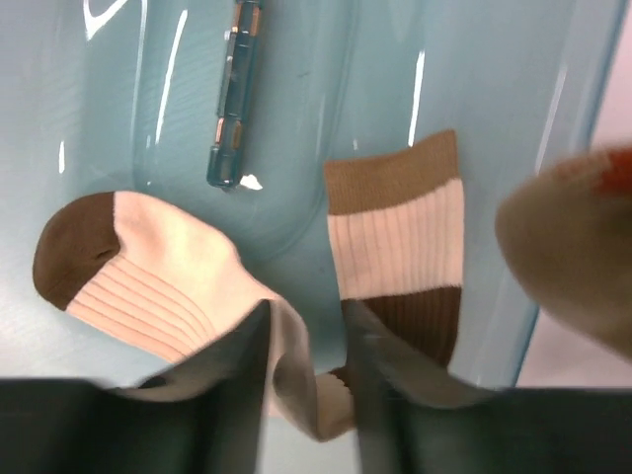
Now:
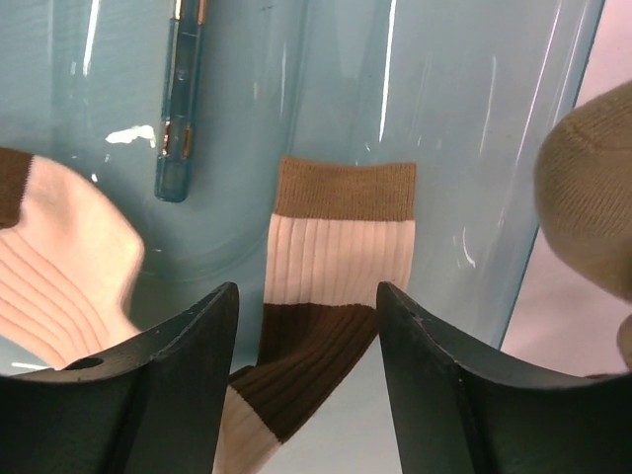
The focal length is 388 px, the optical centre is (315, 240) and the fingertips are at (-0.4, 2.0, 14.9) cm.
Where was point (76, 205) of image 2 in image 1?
[155, 220]
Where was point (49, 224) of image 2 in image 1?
[141, 241]
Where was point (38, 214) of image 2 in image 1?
[130, 236]
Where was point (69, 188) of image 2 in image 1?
[145, 207]
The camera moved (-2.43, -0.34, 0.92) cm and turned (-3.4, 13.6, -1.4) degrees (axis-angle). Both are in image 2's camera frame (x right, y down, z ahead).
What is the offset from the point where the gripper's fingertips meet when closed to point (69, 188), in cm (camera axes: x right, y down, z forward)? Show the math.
Same point in image 1: (145, 207)
Lens distortion: small
With the camera's turn undone = (145, 207) rotated by (3.4, -13.6, 1.4) degrees = (19, 171)
Disparity in x = 19 - 69 = -50 px
Pixels from centre = 19 - 315 = -296 px
Depth = (focal length * move right - pixels from centre * move ahead) / disparity = (388 * (-2.43) - (-296) * 0.92) / (-50) = (-942.84 - (-272.32)) / (-50) = -670.52 / (-50) = 13.4 cm
Right of the camera = (x - centre x) * depth / focal length = (69 - 315) * 13.4 / 388 = -8.5 cm
Down from the camera = (y - centre y) * depth / focal length = (188 - 240) * 13.4 / 388 = -1.8 cm
Offset = (right, down, depth) - fingertips = (-8.5, -1.8, 13.4) - (-0.4, 2.0, 14.9) = (-8.1, -3.8, -1.5) cm
Is that point where the fingertips would close? no
